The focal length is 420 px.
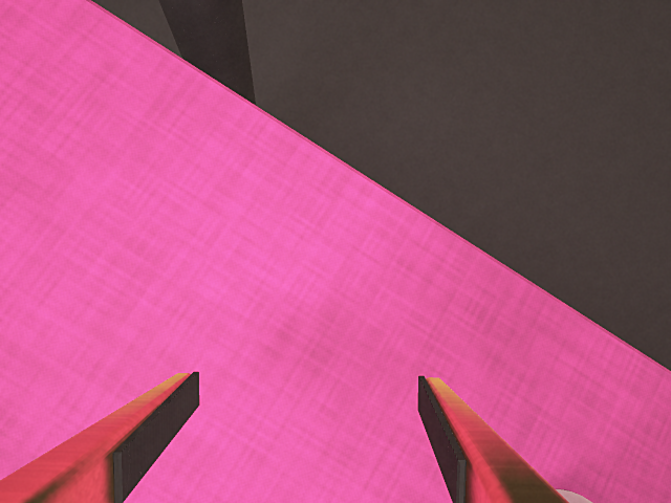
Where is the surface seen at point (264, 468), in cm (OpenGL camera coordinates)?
(-2.6, -8.1, -15.7)

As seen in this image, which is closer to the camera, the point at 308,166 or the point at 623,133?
the point at 308,166

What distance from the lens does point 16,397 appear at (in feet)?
0.491

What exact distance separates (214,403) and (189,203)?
0.254 feet

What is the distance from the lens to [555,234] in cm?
111.3

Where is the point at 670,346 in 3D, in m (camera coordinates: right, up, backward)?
(0.887, -0.251, -1.114)

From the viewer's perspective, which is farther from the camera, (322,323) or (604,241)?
(604,241)

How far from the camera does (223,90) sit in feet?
0.567

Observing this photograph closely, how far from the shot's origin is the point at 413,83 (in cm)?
111.6

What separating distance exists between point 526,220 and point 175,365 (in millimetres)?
1112

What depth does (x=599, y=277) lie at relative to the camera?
1113 mm

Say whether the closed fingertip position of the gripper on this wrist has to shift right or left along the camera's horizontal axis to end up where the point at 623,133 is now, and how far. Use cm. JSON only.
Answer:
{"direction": "right", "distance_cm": 81.3}

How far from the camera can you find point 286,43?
1086 mm

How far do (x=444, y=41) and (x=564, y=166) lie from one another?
0.471 meters

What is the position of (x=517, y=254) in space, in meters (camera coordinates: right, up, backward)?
(0.473, -0.007, -1.093)

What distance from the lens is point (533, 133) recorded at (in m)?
1.142

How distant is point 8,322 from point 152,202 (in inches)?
2.59

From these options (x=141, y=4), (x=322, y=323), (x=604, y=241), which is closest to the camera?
(x=322, y=323)

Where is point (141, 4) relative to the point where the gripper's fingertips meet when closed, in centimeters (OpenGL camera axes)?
(-47.8, 65.5, -93.4)

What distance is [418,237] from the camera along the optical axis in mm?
176

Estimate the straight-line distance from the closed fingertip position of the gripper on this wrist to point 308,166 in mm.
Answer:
93

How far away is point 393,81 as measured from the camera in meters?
1.110

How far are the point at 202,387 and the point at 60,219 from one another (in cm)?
8.3

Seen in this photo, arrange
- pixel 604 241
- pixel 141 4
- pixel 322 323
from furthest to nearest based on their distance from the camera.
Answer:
pixel 604 241 > pixel 141 4 > pixel 322 323

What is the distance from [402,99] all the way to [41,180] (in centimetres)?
105.8
